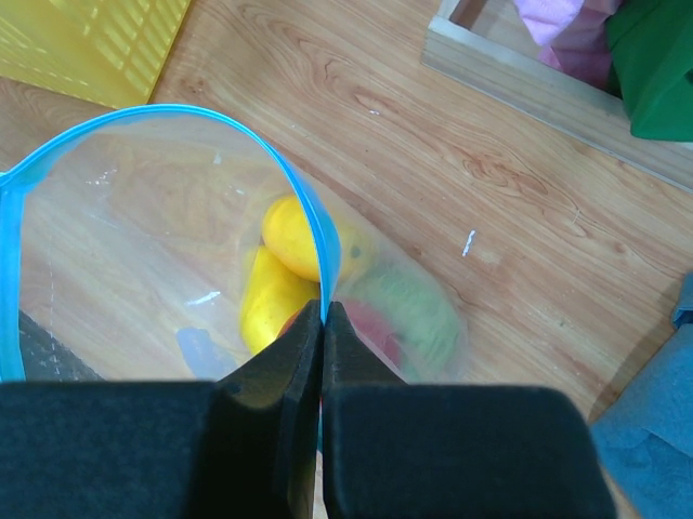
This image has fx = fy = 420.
How far is the point at column 541, row 226 from me, looking through this camera?
Approx. 38.2 centimetres

Estimate depth: the point at column 139, row 171.
Approx. 40.7 centimetres

Could you estimate how far the point at column 453, row 370 is from the camera?
Approx. 35.9 centimetres

closest to cam between the point at column 633, row 363 and the point at column 313, row 31?
The point at column 633, row 363

What's the distance from my viewpoint to the point at column 631, row 141?
Approx. 36.1 centimetres

